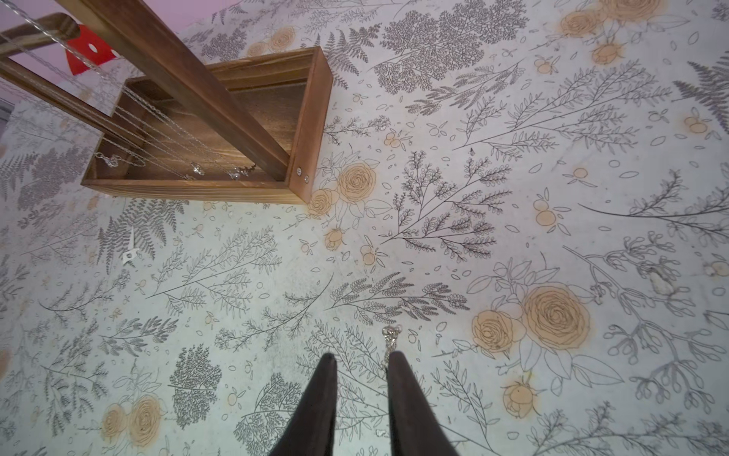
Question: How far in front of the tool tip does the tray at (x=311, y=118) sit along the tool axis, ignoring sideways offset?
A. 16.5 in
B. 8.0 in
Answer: B

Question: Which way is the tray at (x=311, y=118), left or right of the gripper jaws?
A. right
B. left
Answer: B

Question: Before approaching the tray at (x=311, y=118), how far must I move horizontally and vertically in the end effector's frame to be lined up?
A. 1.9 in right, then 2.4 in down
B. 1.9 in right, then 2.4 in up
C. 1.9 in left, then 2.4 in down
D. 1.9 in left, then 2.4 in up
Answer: D

